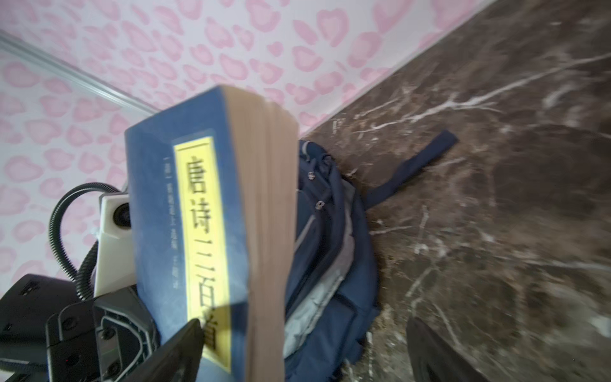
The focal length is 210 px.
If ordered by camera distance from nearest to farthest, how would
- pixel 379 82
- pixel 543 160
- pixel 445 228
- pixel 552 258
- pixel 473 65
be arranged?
pixel 552 258 → pixel 543 160 → pixel 445 228 → pixel 473 65 → pixel 379 82

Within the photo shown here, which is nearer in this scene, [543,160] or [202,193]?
[202,193]

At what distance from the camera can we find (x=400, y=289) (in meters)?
0.252

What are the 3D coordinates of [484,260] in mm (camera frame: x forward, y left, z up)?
(198, -167, -60)

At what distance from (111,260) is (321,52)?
45.9 cm

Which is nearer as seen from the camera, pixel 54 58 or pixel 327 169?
pixel 327 169

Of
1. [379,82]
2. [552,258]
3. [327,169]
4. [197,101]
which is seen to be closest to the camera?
[197,101]

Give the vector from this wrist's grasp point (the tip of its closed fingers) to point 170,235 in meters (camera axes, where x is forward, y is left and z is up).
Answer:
(0.012, 0.065, 0.030)

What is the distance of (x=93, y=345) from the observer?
0.158m

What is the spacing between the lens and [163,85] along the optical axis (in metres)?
0.652

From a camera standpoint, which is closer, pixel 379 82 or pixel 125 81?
pixel 379 82

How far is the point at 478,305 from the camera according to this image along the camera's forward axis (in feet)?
0.625

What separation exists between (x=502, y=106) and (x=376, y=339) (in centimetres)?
28.2

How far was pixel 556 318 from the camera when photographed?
15.3 centimetres

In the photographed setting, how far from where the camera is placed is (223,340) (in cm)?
9.3

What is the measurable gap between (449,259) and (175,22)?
2.079 ft

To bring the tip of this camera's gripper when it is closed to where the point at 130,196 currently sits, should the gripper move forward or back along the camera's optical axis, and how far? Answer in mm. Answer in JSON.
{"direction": "forward", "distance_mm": 31}

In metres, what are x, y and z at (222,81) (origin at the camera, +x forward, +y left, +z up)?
(0.581, 0.220, 0.281)

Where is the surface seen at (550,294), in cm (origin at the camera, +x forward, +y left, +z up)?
(15.9, -18.5, -7.2)

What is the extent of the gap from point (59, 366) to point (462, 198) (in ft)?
1.196

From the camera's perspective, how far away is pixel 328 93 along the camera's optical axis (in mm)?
530

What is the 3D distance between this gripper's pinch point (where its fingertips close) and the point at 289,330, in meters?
0.222

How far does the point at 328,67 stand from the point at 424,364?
0.498 m

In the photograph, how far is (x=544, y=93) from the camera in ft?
0.664

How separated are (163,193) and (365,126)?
37.8 cm

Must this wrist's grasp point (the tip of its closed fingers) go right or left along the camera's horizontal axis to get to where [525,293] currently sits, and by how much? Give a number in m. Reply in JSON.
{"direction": "right", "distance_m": 0.178}

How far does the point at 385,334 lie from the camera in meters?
0.249
